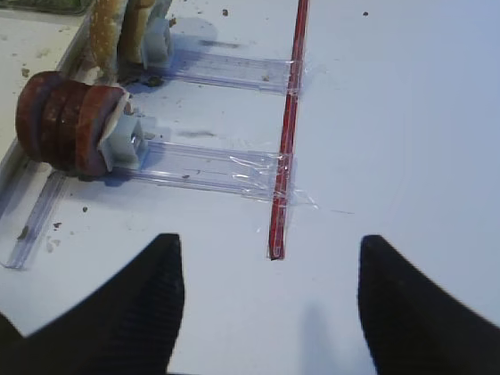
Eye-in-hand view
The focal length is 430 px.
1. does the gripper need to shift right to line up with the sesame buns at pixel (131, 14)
No.
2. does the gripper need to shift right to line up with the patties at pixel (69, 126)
No.
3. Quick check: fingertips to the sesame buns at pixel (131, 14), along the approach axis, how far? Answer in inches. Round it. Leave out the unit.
9
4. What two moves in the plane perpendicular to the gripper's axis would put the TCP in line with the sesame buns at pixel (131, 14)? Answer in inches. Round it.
left 4, up 2
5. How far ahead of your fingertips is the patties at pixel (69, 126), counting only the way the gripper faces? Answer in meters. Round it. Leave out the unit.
0.17
